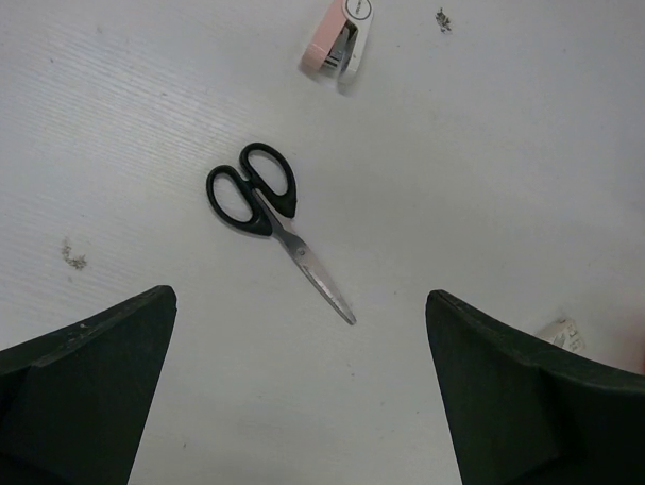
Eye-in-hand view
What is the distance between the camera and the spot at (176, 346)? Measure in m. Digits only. 0.284
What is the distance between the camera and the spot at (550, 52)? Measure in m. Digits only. 0.412
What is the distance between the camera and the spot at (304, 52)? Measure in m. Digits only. 0.328
